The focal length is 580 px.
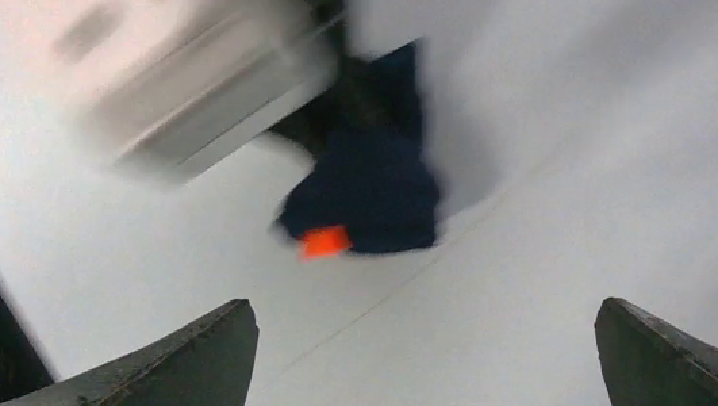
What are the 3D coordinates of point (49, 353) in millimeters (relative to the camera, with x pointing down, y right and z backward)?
(77, -155, -307)

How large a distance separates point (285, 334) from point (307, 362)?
1.7 cm

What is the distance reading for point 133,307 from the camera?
30.4 centimetres

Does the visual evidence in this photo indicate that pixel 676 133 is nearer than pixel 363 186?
No

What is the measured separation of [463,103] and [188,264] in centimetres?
16.1

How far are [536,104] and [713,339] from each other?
0.140 m

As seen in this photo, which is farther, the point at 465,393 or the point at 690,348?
the point at 465,393

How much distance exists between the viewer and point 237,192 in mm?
308

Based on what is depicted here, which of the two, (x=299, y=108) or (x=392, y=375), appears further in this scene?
(x=392, y=375)

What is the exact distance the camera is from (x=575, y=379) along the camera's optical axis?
25.4cm

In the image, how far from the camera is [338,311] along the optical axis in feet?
0.928

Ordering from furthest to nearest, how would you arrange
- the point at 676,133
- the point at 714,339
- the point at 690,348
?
the point at 676,133, the point at 714,339, the point at 690,348

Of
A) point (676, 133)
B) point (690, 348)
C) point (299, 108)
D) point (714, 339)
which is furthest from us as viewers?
point (676, 133)

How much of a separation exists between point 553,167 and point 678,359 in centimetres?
19.4

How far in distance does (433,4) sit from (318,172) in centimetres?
12.6

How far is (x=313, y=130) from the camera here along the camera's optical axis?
0.240 metres

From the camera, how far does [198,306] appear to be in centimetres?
29.8

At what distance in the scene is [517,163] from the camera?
283 millimetres

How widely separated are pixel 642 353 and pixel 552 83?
8.04 inches

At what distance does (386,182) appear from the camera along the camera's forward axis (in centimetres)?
24.3

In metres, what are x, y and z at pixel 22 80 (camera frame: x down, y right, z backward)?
(-0.066, -0.184, -0.348)

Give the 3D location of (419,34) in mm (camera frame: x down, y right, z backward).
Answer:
(-88, 33, -309)

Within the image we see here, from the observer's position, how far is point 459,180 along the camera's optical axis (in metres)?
0.287
